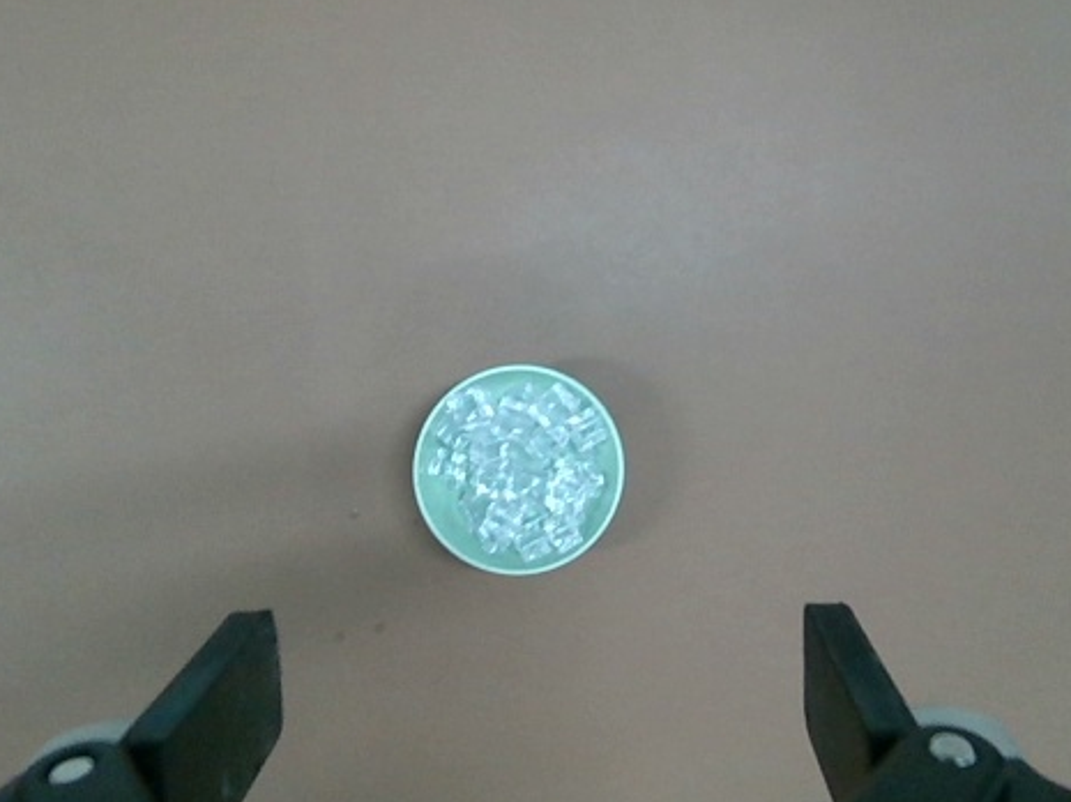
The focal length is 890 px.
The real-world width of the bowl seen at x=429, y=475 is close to 14 centimeters.
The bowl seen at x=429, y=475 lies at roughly 58 centimeters from the camera.
